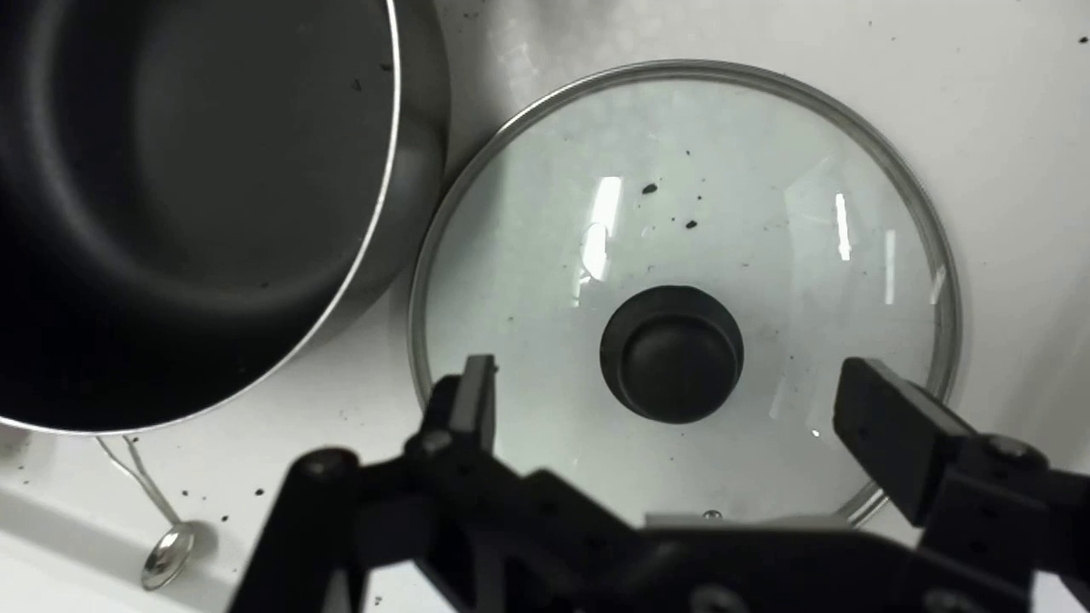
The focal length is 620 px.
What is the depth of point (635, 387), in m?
0.264
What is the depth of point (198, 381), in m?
0.267
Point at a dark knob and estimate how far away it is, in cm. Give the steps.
Position in the image: (671, 335)
Opposite edges: (613, 314), (730, 392)
Apparent span = √((730 - 613)² + (392 - 314)²) = 141 px
True span ≈ 6.3 cm
Distance = focal length · true span / apparent span = 620 · 6.3 / 141 = 27.7 cm
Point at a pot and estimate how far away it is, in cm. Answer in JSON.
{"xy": [225, 124], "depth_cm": 31.4}
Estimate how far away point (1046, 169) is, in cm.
26.9
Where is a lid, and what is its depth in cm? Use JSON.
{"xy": [686, 248], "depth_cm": 29.2}
